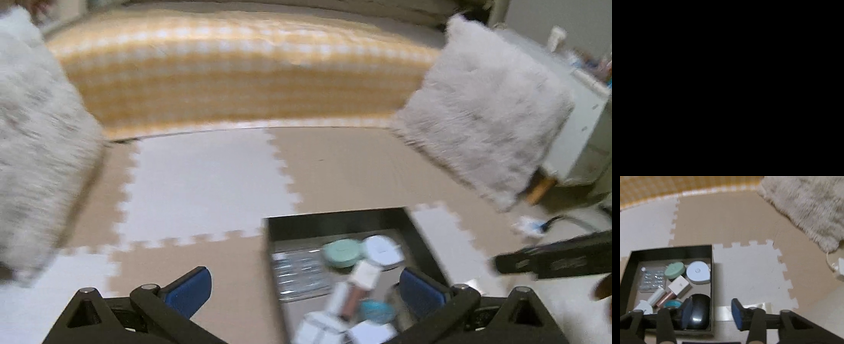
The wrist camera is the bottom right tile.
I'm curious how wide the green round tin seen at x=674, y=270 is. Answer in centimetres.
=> Roughly 5.1 centimetres.
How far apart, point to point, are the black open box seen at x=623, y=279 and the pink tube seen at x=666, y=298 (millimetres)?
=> Just about 107 millimetres.
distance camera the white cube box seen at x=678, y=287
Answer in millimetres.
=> I'd estimate 315 millimetres.
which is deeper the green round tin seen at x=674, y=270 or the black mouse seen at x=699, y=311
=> It would be the green round tin.
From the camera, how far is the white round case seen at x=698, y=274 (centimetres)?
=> That's 33.4 centimetres.
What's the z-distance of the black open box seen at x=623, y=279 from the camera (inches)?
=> About 11.6 inches from the camera.
